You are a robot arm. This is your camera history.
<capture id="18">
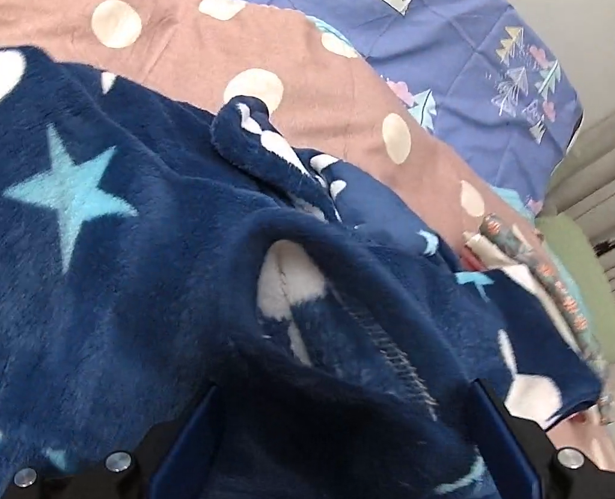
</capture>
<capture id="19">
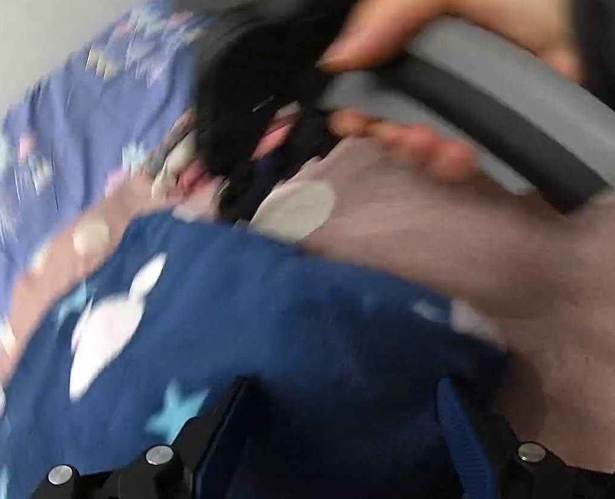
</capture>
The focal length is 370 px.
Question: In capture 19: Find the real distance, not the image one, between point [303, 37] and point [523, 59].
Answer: 2.7 in

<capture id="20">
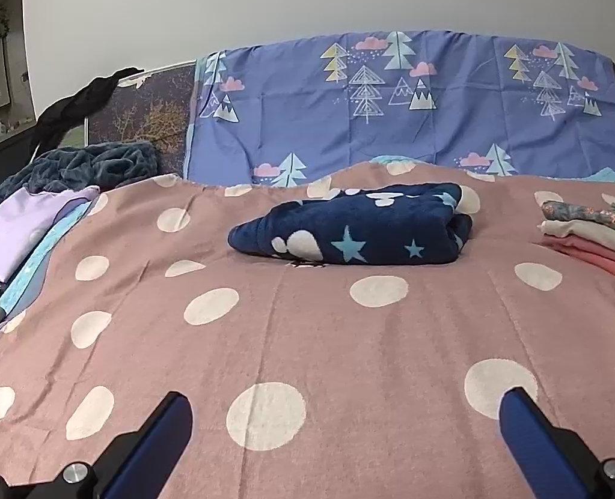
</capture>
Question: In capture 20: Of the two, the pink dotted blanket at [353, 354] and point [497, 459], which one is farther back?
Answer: the pink dotted blanket at [353, 354]

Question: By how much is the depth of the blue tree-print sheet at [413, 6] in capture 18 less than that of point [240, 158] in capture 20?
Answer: 12.9 in

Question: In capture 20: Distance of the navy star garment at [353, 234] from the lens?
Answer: 20.7 in

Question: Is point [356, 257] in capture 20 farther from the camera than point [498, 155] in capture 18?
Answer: no

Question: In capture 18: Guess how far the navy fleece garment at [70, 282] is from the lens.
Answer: 3.9 in

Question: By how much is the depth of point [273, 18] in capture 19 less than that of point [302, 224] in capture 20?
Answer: 18.7 in

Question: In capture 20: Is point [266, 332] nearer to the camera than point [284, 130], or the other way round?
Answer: point [266, 332]

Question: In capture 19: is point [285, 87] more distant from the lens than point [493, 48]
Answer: yes

